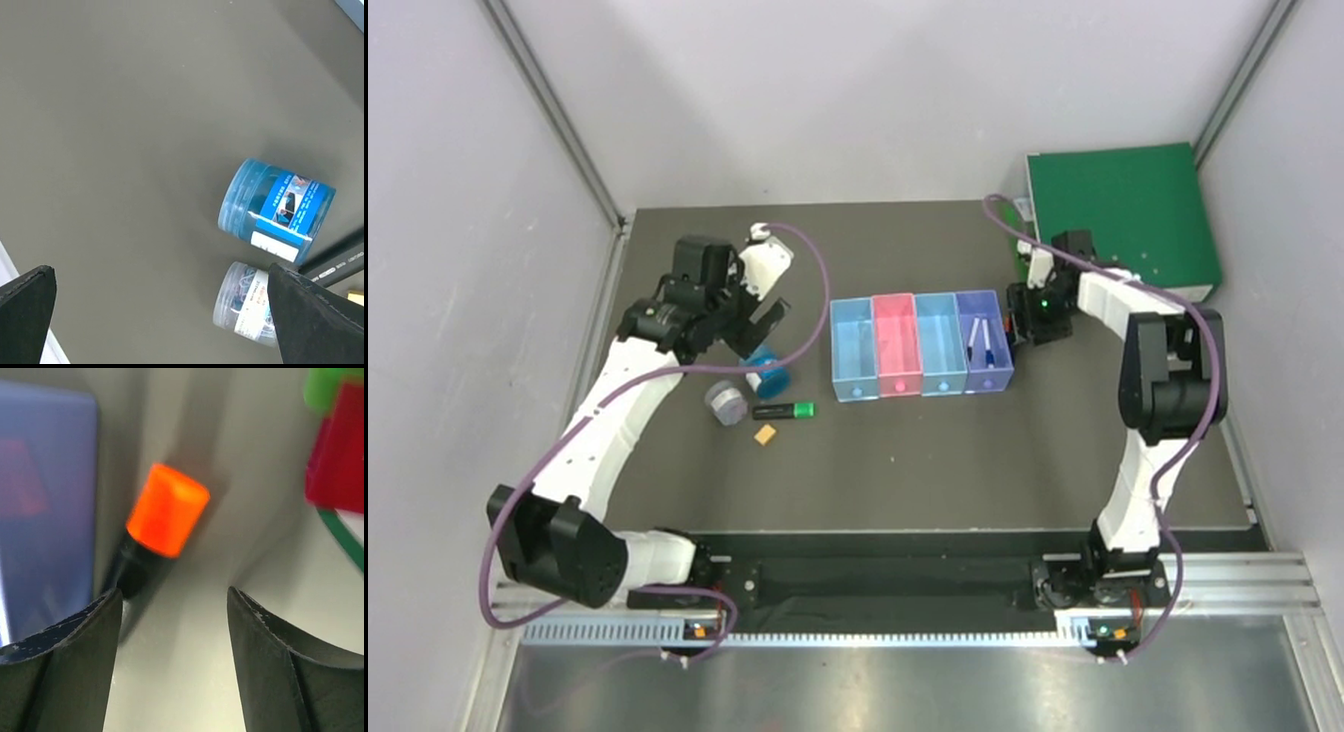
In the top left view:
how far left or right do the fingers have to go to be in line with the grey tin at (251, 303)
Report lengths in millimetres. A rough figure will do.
74 mm right
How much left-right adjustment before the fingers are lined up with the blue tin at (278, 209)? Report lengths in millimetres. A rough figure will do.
85 mm right
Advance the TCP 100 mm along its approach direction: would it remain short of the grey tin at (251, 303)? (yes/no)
No
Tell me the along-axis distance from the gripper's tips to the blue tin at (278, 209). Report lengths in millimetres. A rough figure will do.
99 mm
